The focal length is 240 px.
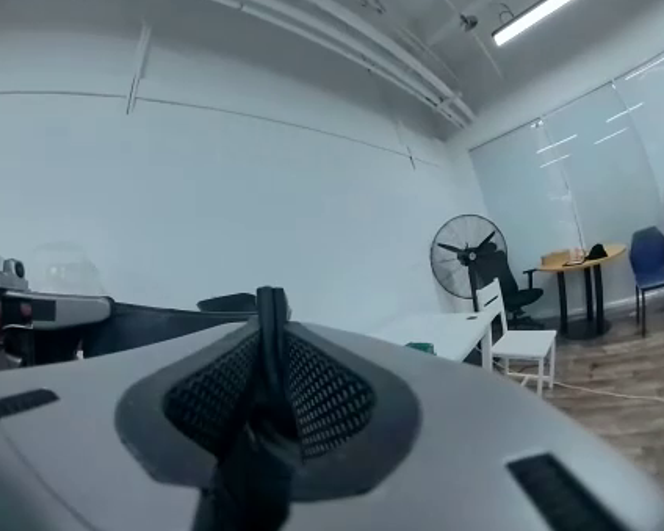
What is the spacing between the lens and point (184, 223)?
0.921 metres

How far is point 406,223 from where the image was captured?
216.6 centimetres

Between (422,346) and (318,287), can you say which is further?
(318,287)

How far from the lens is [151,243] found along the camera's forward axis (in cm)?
82.0

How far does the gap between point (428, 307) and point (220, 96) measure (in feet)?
7.791

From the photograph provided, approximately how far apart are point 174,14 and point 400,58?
6.206ft

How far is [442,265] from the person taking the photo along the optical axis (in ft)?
8.060

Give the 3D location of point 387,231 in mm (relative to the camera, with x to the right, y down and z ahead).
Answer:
(455, -269, 1945)

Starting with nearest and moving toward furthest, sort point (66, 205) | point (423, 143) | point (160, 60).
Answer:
point (66, 205) → point (160, 60) → point (423, 143)

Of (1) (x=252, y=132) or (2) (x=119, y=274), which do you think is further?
(1) (x=252, y=132)

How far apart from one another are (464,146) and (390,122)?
1.616 m

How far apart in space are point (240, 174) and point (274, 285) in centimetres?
62.7

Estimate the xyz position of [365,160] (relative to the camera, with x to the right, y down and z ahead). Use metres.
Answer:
(0.311, -0.865, 1.889)

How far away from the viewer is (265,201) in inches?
48.08

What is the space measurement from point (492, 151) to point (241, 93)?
3434mm

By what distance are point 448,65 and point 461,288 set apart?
3.152 meters

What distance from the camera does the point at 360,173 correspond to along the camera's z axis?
1823 mm

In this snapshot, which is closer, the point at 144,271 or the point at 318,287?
the point at 144,271

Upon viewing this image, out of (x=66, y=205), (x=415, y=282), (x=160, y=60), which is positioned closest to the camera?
(x=66, y=205)

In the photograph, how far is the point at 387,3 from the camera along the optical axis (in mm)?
1733

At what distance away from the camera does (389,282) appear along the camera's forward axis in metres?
1.872

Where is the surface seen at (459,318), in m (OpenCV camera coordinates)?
(0.821, 0.359, 1.534)

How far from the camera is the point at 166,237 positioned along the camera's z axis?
0.866 m
